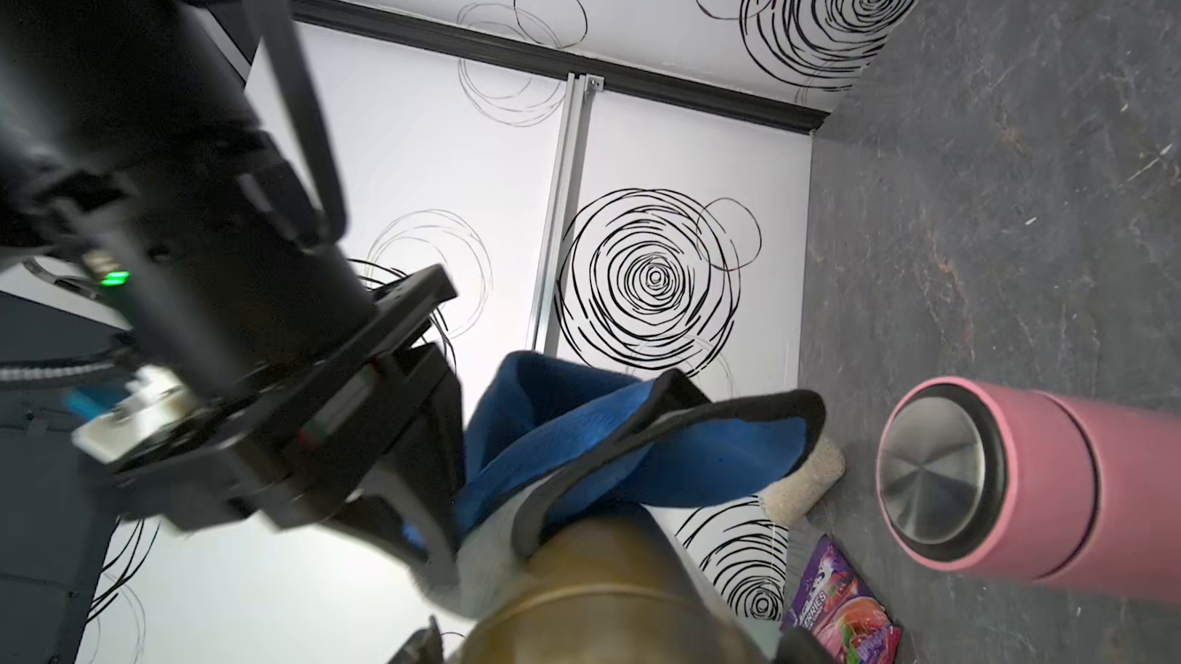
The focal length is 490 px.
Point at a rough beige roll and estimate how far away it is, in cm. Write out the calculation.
Position in the image: (789, 498)
Edge pixels: (768, 516), (840, 450)
Size in pixels = √((840 − 768)² + (516 − 450)²) = 98 px
Actual size ≈ 13.1 cm
Distance from the camera = focal length × actual size ÷ size in pixels = 490 × 13.1 ÷ 98 = 65.5 cm
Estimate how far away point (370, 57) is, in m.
0.822
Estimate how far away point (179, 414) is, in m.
0.151
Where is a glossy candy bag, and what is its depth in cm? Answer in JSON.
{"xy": [837, 610], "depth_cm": 52.5}
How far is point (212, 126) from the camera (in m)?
0.119
